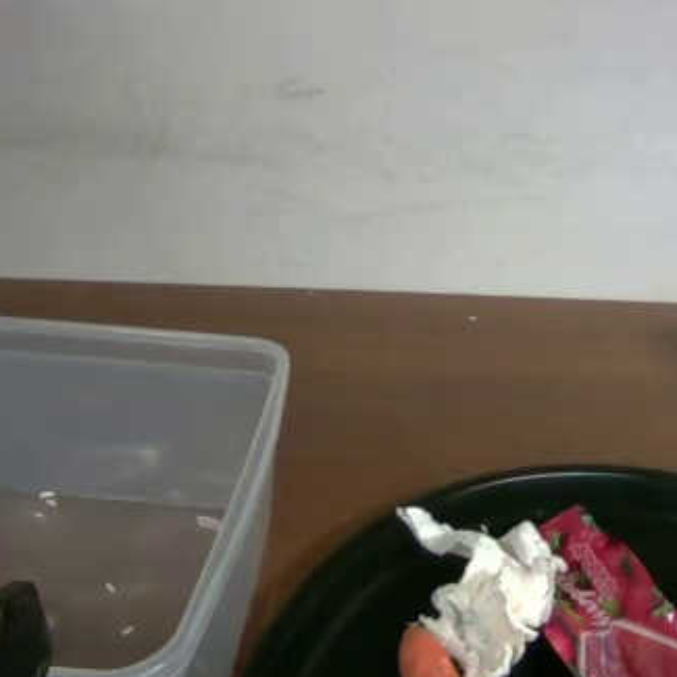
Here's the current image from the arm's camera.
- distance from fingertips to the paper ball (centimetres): 21
